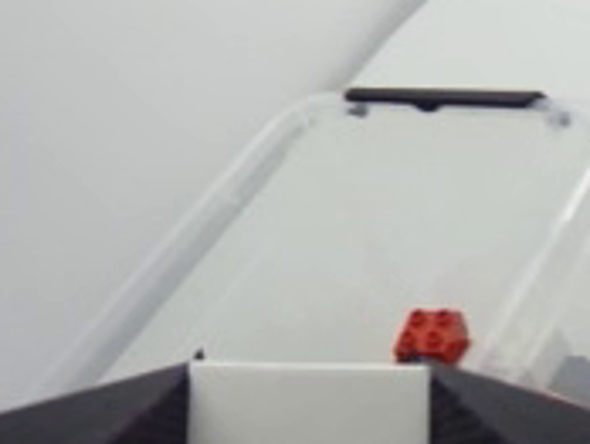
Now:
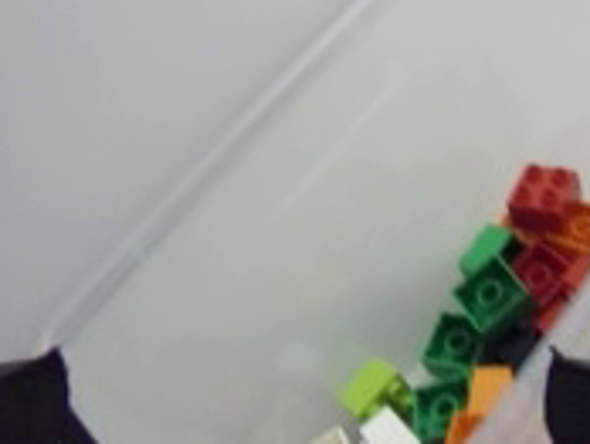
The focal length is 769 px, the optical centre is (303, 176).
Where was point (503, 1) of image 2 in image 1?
[367, 155]
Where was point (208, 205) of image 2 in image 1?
[96, 365]
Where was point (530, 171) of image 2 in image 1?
[415, 316]
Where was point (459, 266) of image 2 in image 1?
hidden
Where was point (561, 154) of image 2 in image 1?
[444, 296]
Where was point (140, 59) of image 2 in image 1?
[47, 229]
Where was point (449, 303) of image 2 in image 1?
out of view
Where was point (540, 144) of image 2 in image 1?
[424, 289]
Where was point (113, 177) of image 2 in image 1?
[27, 344]
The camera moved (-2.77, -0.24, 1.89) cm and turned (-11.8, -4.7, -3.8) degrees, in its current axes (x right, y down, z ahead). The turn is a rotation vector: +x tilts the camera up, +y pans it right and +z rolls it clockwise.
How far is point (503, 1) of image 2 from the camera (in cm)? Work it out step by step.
Same point in image 1: (367, 155)
Lens distortion: too large to triangulate
Depth ≈ 35.6 cm
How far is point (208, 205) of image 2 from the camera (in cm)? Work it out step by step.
Same point in image 1: (96, 365)
Lens distortion: too large to triangulate
Depth ≈ 32.7 cm
